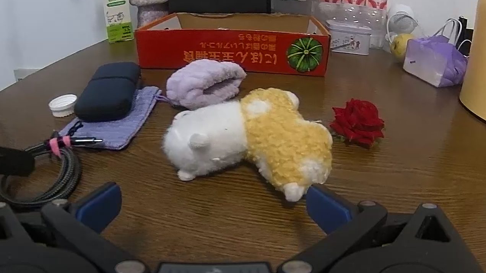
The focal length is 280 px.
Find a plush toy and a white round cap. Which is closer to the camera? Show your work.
Plush toy: pixel (262, 128), depth ≈ 21.2 cm
White round cap: pixel (62, 107), depth ≈ 33.2 cm
Compare the depths: 21.2 < 33.2
Closer to the camera: plush toy
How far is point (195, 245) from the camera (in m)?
0.173
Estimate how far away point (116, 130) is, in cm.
29.6
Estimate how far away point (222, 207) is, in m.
0.203
